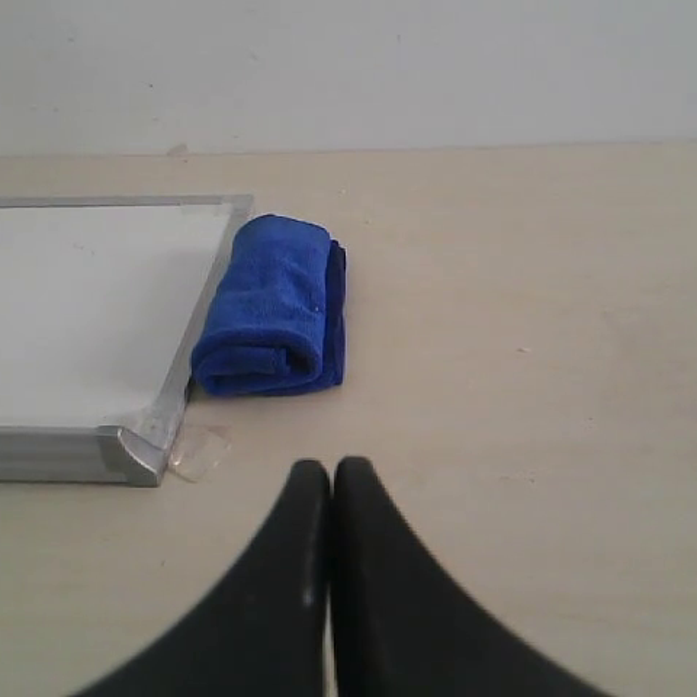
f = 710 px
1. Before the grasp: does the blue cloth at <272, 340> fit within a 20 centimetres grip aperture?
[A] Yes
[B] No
A
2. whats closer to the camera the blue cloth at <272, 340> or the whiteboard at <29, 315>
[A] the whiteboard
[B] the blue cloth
B
